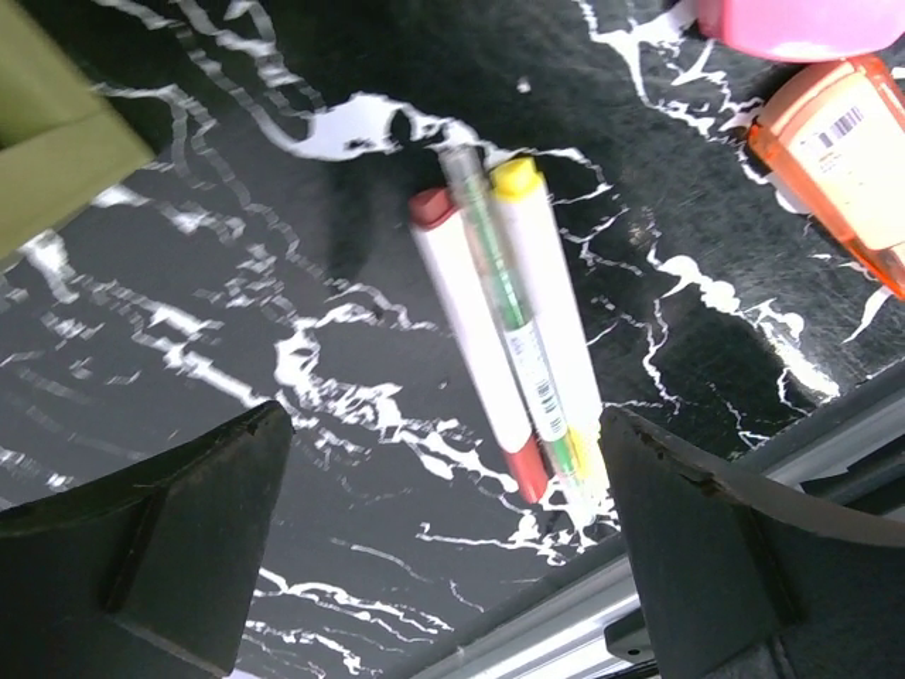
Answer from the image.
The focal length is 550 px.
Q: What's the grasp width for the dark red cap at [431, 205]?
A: Probably around 11 millimeters.
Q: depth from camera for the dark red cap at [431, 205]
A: Looks like 141 millimeters.
